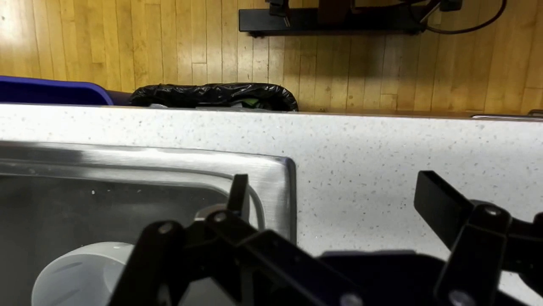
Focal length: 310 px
the surface at column 445, row 159 range from camera (millimetres): 289
measured depth of the surface at column 482, row 158 (millimetres): 285
depth to the black-bagged bin at pixel column 212, row 95 (millimetres): 674
less depth (the blue container at pixel column 50, row 91 vs the surface at column 288, row 180): surface at column 288, row 180
